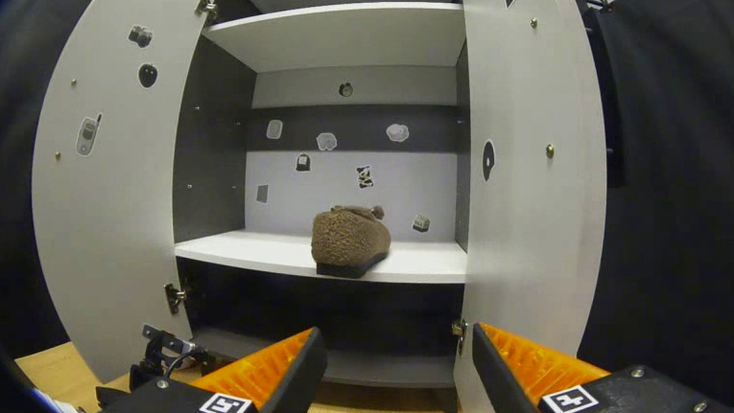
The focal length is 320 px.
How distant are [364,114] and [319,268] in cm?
44.4

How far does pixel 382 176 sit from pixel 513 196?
18.84 inches

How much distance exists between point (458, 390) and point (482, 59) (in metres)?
0.50

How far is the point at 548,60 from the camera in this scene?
0.14 metres

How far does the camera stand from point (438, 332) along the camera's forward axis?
1.841ft

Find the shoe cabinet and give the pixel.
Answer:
(343,35)

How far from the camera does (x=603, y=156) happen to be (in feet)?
0.38

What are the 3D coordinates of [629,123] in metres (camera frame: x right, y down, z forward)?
(0.794, -0.274, 0.641)

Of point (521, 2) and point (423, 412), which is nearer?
point (521, 2)

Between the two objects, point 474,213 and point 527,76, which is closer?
point 527,76

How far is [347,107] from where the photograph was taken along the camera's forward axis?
0.69 meters

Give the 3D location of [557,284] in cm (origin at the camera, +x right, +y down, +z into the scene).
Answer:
(10.5, 5.2, 14.2)

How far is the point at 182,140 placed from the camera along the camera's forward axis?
1.551 feet

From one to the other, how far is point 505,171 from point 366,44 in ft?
1.56

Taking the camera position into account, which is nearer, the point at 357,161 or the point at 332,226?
the point at 332,226

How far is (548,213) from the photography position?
0.532 ft

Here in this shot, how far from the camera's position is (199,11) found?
0.39m

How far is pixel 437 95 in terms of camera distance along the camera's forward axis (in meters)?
0.66
